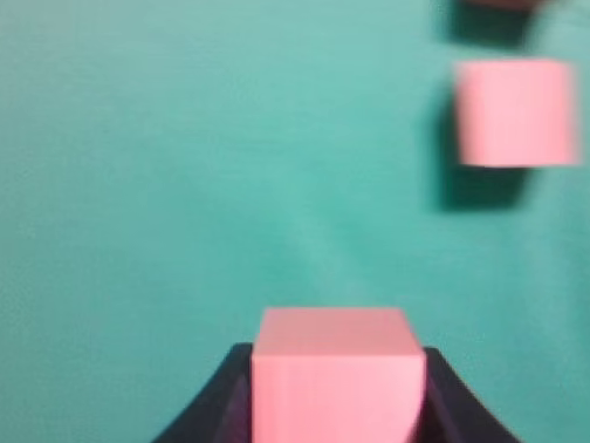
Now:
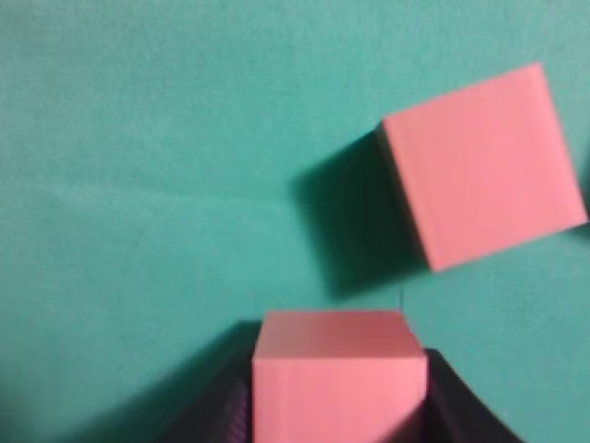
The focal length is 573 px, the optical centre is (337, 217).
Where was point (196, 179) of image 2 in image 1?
out of view
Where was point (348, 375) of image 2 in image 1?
moved
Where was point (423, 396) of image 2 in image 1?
moved
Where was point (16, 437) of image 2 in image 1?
out of view
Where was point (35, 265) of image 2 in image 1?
out of view
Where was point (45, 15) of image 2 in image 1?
out of view
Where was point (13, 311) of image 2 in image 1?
out of view
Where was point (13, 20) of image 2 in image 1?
out of view
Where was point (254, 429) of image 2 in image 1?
moved
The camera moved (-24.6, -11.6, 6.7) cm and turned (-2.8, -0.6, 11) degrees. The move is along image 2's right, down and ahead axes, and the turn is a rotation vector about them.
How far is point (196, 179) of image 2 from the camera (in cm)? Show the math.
In image 1: out of view, so can't triangulate
Depth ≈ 13.9 cm
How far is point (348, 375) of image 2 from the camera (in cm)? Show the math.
In image 1: it moved, so can't triangulate
Depth ≈ 9.8 cm
